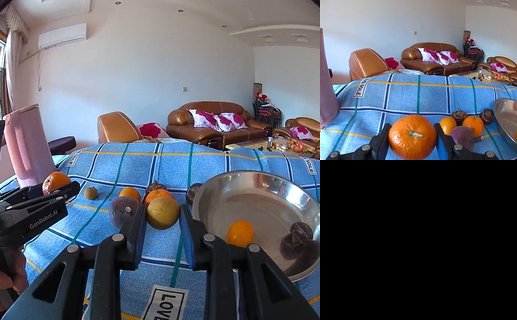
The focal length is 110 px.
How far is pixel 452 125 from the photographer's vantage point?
7.45 inches

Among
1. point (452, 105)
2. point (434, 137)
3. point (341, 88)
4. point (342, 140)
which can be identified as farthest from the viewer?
point (341, 88)

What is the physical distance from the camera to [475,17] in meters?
3.57

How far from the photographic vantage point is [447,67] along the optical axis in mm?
2365

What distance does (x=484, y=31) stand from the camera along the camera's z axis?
3450 mm

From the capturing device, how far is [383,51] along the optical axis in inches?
92.07

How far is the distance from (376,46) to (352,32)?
627 mm

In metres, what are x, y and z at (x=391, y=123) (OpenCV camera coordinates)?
(-0.057, 0.090, 0.218)

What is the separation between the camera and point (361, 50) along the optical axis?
1223 millimetres

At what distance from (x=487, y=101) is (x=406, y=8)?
2.83m

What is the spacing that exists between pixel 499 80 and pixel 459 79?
1.82 m

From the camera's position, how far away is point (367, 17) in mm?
1871

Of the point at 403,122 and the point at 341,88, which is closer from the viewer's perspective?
the point at 403,122

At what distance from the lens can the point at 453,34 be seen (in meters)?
3.62

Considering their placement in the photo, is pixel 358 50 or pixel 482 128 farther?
pixel 358 50

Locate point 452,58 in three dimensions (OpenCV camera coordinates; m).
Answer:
(0.902, -0.584, 2.840)

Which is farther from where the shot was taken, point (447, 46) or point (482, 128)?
point (447, 46)

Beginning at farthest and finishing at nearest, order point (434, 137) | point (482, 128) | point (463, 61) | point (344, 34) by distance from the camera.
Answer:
point (463, 61), point (344, 34), point (482, 128), point (434, 137)

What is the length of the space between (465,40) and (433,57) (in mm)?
2281

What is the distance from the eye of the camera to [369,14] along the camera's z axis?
1.89 m

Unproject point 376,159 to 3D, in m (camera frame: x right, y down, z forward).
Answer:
(-0.029, 0.055, 0.059)

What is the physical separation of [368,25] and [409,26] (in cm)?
101.3

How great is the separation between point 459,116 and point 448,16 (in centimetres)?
390.5
